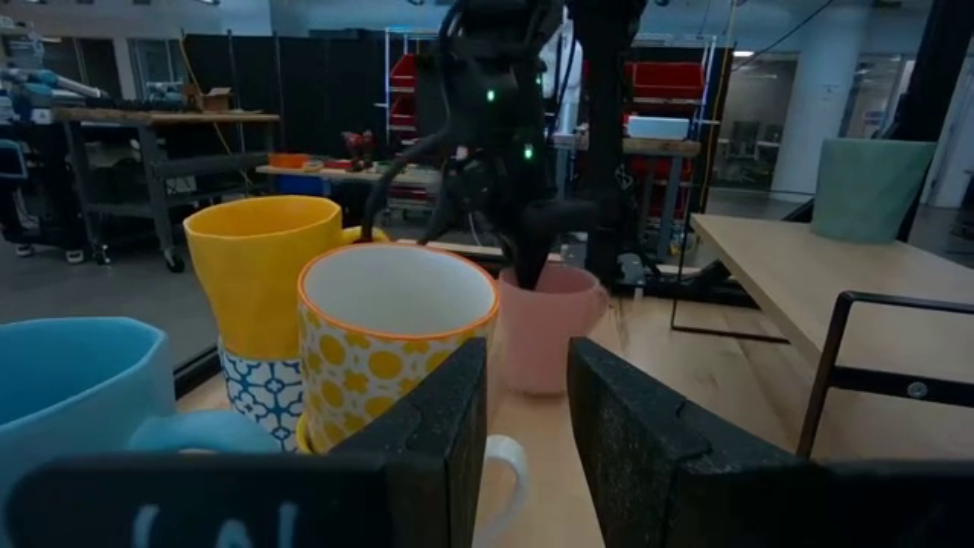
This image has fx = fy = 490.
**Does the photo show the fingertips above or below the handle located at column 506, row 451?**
Above.

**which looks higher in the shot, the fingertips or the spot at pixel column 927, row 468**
The fingertips.

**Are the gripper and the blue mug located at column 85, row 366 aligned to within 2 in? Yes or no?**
no

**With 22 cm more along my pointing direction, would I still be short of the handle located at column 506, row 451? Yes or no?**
no

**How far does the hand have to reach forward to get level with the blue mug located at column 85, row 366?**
Approx. 3.9 cm.

